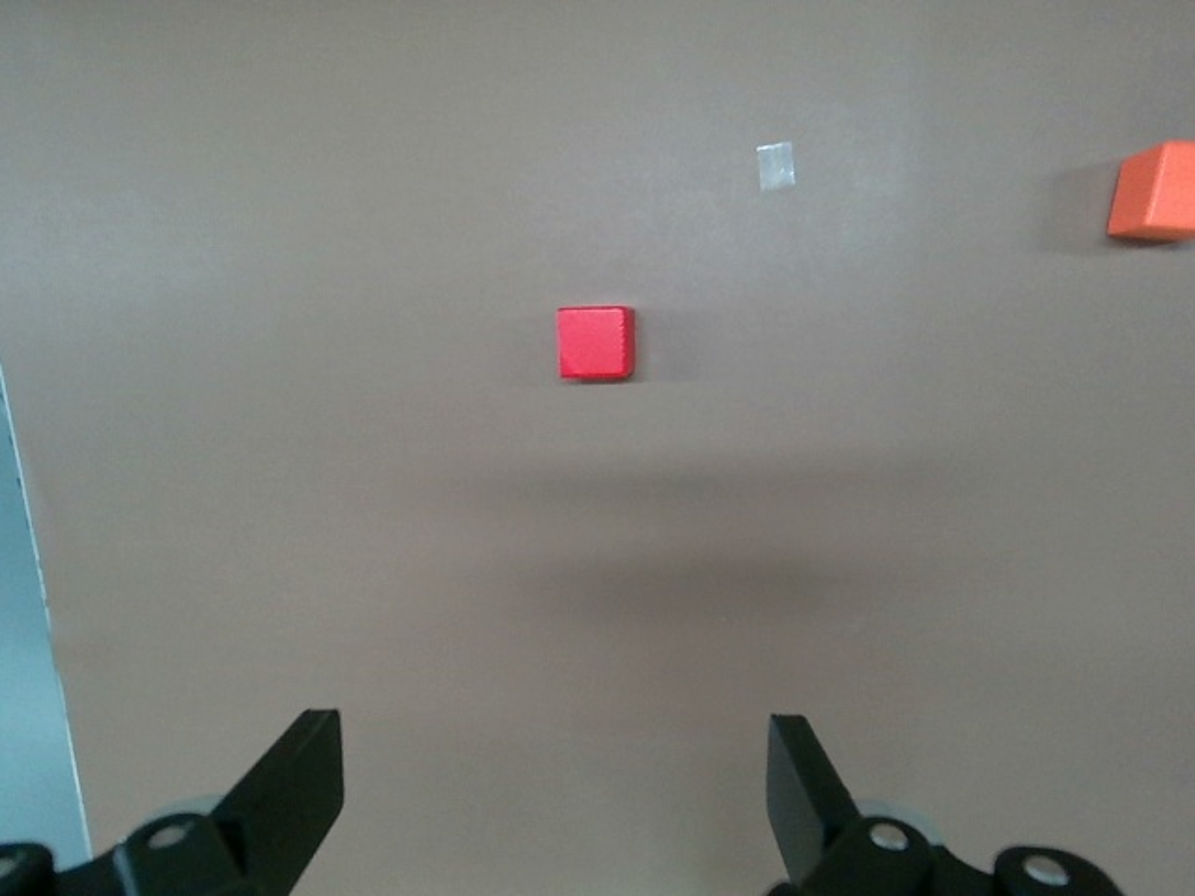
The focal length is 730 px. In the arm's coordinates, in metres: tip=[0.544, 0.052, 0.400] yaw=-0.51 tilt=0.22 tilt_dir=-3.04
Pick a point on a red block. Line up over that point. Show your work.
Red block: pixel (594, 335)
Where the gripper would land: (685, 424)
Error right in the picture ~ -0.060 m
Error up in the picture ~ 0.071 m
Picture right, in the arm's axes = (cos(yaw), sin(yaw)) = (cos(-0.51), sin(-0.51)) = (0.873, -0.488)
Picture up, in the arm's axes = (-sin(yaw), cos(yaw)) = (0.488, 0.873)
Move = error right * picture right + error up * picture up = -0.060 * (0.873, -0.488) + 0.071 * (0.488, 0.873) = (-0.018, 0.091) m
Target = tip + move = (0.544, 0.052) + (-0.018, 0.091) = (0.526, 0.143) m
Length of the move = sqrt((-0.018)**2 + 0.091**2) = 0.093 m
Lined up already (within 0.02 m)? 0.093 >= 0.02, so no
